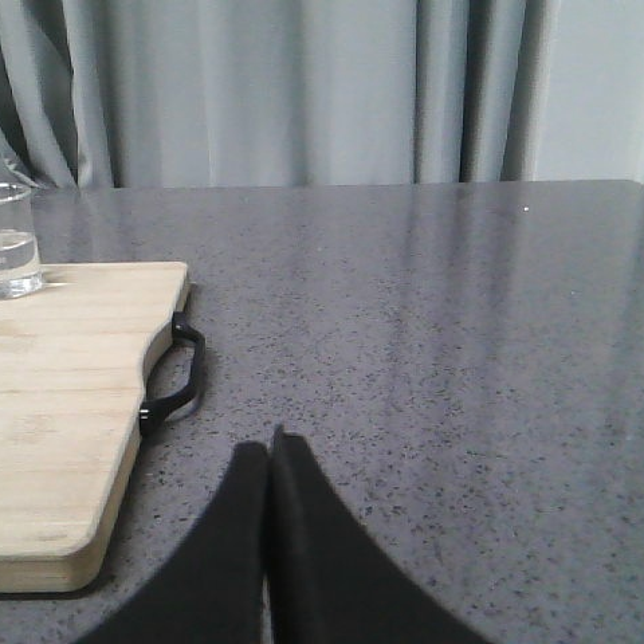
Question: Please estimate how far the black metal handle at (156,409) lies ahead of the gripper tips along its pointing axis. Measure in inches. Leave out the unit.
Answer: 6.2

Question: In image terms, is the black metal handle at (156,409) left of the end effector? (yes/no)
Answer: yes

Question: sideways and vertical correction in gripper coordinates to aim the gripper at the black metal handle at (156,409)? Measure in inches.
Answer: 2.0 to the left, then 2.9 down

